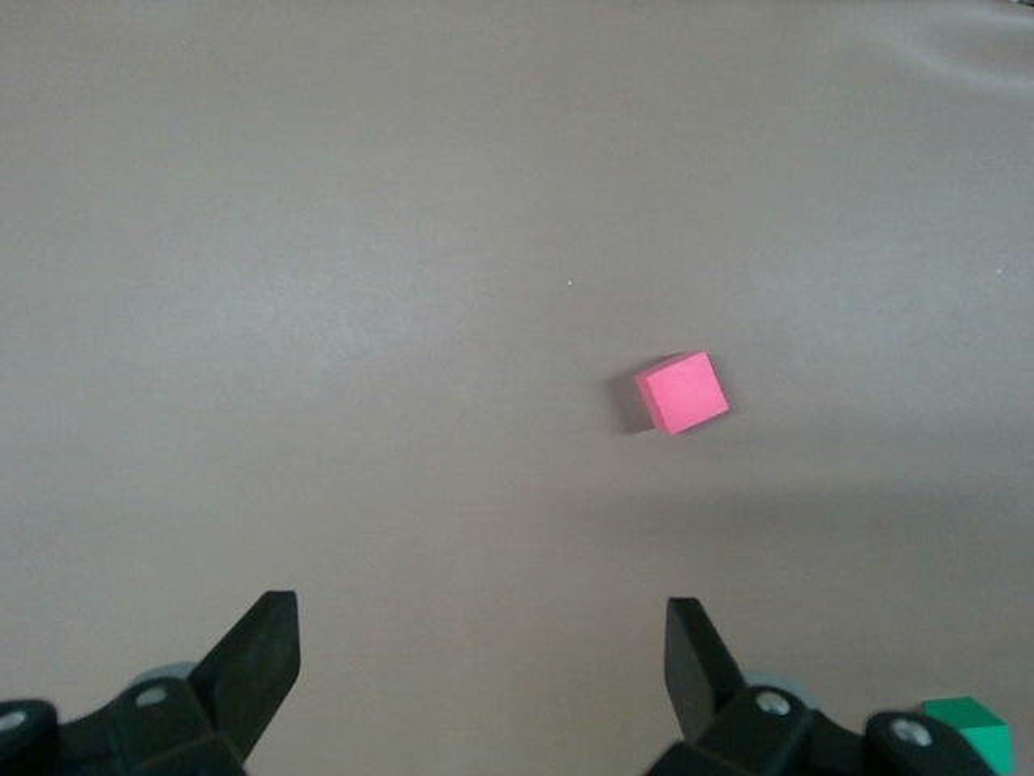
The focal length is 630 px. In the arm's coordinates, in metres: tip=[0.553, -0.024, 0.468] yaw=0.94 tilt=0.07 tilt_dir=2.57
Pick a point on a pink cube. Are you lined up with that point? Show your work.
Pink cube: at (680, 388)
Going straight down, the gripper lands at: (515, 449)
Offset right in the image ≈ 0.155 m
Offset up in the image ≈ 0.057 m
Image right, in the arm's axes = (cos(yaw), sin(yaw)) = (cos(0.94), sin(0.94)) = (0.590, 0.808)
Image up, in the arm's axes = (-sin(yaw), cos(yaw)) = (-0.808, 0.590)
Move = offset right · image right + offset up · image up = 0.155 · (0.590, 0.808) + 0.057 · (-0.808, 0.590) = (0.045, 0.159) m
Goal = tip + move = (0.553, -0.024) + (0.045, 0.159) = (0.598, 0.135) m
Length of the move = √(0.045² + 0.159²) = 0.165 m
Lined up (within 0.02 m)? 0.165 ≥ 0.02, so no
